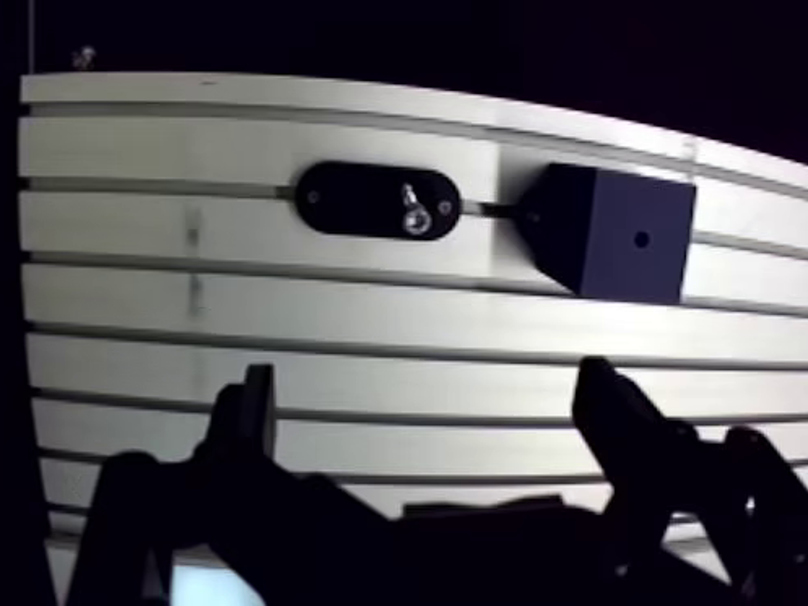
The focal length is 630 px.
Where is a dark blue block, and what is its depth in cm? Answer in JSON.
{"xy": [615, 236], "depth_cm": 32.9}
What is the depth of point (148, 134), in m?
0.376
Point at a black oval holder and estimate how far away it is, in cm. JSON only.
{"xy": [377, 200], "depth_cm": 38.0}
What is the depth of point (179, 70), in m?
0.369
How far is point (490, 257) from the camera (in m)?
0.403
